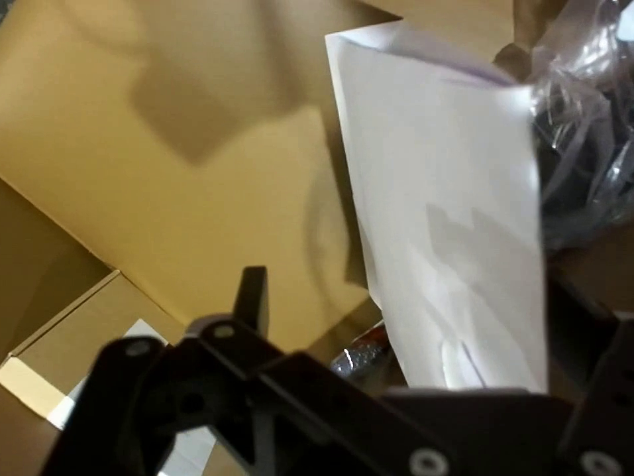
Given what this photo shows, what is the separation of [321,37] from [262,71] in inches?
2.25

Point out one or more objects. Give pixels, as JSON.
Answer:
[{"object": "clear plastic bag", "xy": [607, 138]}, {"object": "white label", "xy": [144, 332]}]

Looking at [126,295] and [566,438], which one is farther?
[126,295]

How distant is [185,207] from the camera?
466 millimetres

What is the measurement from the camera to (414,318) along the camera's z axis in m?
0.258

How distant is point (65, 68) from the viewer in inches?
17.41

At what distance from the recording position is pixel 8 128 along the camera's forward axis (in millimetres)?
478

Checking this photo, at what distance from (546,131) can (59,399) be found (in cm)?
40.8

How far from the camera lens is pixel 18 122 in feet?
1.553

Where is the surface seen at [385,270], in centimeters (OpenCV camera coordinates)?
(4.6, 2.2, 32.7)

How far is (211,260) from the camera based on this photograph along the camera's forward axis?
48.0 centimetres

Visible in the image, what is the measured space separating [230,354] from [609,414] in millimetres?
72

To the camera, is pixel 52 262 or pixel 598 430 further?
pixel 52 262

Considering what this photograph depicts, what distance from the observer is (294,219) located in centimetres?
44.6

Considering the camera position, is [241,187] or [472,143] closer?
[472,143]

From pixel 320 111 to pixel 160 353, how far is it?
0.333m

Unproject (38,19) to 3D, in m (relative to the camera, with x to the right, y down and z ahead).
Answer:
(-0.249, -0.196, 0.434)

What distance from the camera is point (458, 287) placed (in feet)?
0.545
